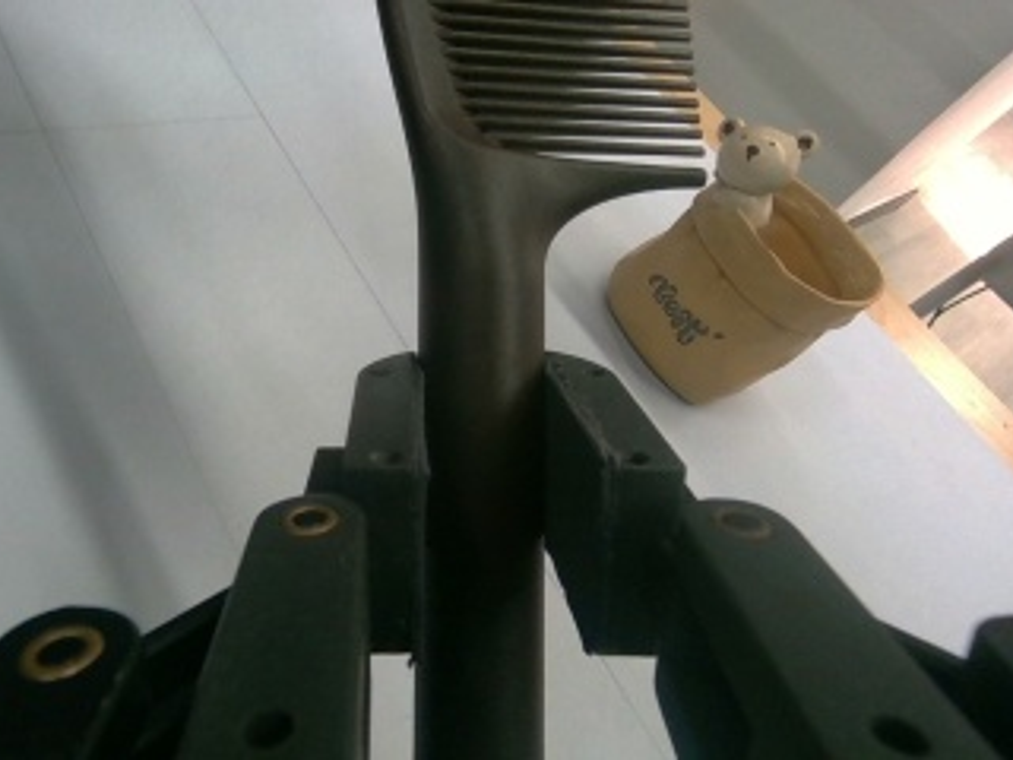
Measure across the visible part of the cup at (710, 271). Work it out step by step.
True size ≈ 9.7 cm
Opposite edges: (624, 329), (819, 199)
Size in pixels = √((819 − 624)² + (329 − 199)²) = 234 px
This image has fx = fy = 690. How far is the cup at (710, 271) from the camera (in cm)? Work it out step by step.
Depth = focal length × true size ÷ size in pixels = 690 × 9.7 ÷ 234 = 28.6 cm
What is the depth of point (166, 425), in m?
0.22
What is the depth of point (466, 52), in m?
0.09
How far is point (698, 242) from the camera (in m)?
0.27
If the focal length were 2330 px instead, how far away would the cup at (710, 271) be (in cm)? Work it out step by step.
Depth = focal length × true size ÷ size in pixels = 2330 × 9.7 ÷ 234 = 96.6 cm
